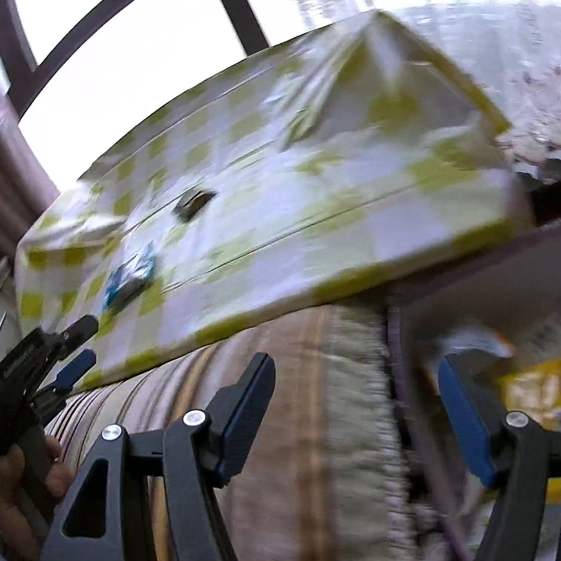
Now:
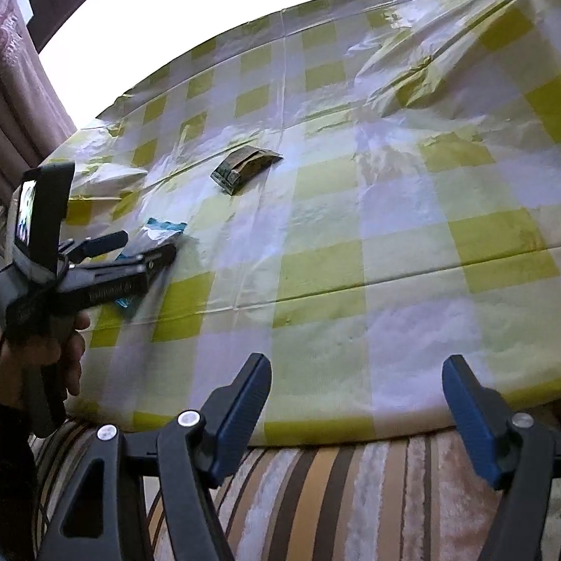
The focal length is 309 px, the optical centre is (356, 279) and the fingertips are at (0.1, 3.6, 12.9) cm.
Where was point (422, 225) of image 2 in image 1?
[292, 211]
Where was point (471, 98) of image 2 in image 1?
[336, 122]
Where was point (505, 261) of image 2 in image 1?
[331, 219]
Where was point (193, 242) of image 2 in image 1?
[161, 258]
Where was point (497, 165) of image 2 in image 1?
[346, 164]
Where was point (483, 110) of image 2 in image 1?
[343, 129]
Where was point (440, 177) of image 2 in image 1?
[309, 181]
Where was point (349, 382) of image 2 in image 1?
[241, 299]
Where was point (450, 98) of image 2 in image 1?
[324, 126]
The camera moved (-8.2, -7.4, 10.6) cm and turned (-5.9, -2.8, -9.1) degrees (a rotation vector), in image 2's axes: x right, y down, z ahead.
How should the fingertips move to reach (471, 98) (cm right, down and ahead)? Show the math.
Same point in image 1: (336, 122)
Lens distortion: too large to triangulate
Depth by eye ≈ 23.7 cm
Right of the camera ≈ 10.7 cm
Down from the camera ≈ -16.9 cm
From the fingertips = (right, down, depth) − fingertips = (10.7, -16.9, 23.7) − (0.1, 3.6, 12.9) = (10.6, -20.5, 10.8) cm
If I closed now, would that point be between the fingertips? no
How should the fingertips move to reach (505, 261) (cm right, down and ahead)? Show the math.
Same point in image 1: (331, 219)
Lens distortion: too large to triangulate
Depth by eye ≈ 16.1 cm
Right of the camera ≈ 8.5 cm
Down from the camera ≈ -1.0 cm
From the fingertips = (right, down, depth) − fingertips = (8.5, -1.0, 16.1) − (0.1, 3.6, 12.9) = (8.4, -4.6, 3.2) cm
If I closed now, would that point be between the fingertips? no
